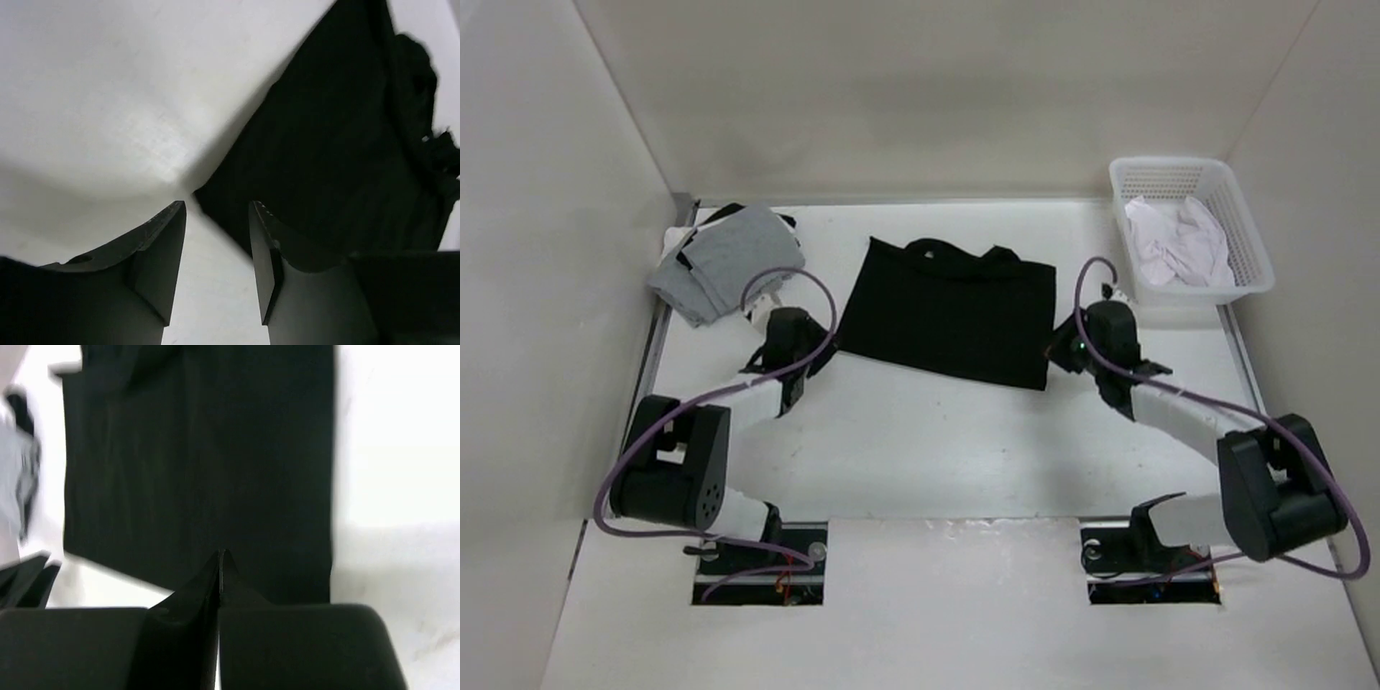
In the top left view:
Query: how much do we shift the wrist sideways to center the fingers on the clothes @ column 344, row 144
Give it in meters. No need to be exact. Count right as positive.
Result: +0.12
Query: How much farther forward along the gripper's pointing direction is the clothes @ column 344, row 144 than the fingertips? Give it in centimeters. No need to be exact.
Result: 11
